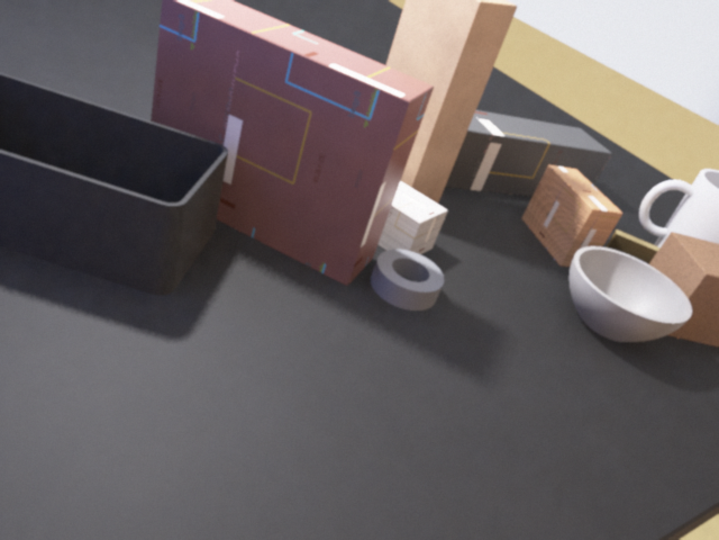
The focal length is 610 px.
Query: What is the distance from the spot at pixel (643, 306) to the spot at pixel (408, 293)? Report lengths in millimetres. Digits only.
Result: 240
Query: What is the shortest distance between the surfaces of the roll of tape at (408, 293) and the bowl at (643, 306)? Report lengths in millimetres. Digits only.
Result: 116
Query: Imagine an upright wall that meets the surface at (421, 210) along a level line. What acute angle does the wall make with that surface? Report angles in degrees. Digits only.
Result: 90
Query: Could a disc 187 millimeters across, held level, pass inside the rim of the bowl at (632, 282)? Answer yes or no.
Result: No.
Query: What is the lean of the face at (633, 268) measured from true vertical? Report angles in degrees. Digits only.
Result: 11
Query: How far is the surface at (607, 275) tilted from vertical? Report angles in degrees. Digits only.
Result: 29
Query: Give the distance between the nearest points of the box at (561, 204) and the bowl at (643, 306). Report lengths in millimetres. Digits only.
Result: 30
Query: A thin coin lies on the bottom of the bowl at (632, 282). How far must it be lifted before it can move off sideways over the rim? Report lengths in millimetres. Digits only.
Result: 41
